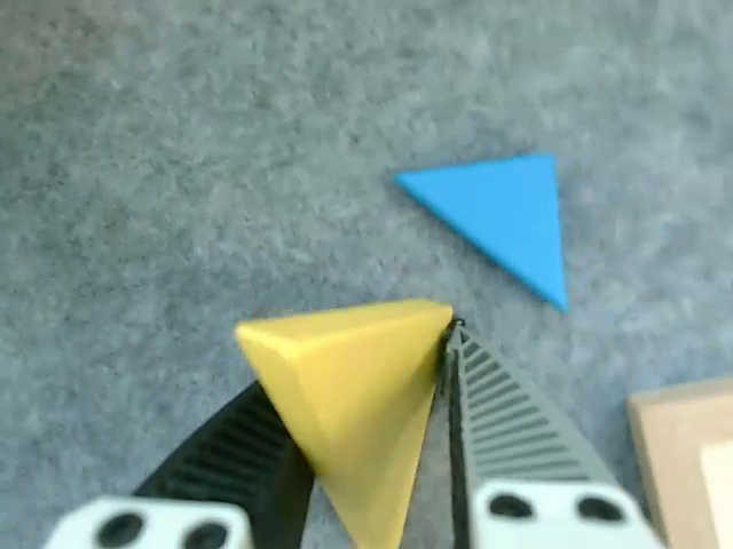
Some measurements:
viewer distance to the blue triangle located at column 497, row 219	3.9 inches
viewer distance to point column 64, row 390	5.0 inches
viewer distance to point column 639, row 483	4.3 inches
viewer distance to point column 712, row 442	4.0 inches
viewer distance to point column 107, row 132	4.5 inches
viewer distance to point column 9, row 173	4.7 inches
